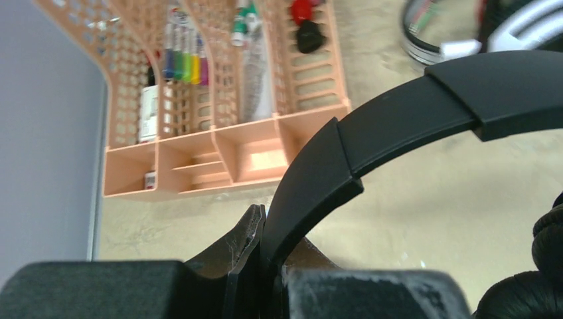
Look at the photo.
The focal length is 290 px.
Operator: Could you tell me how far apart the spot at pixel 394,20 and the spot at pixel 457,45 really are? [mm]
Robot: ~124 millimetres
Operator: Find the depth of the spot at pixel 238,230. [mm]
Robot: ~102 millimetres
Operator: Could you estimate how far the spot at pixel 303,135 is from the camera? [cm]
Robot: ~39.0 centimetres
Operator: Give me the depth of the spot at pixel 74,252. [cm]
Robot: ~48.2 centimetres
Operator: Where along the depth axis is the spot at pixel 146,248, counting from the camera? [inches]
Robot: ~17.2 inches
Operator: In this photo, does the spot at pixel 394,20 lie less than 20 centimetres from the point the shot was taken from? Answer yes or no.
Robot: no
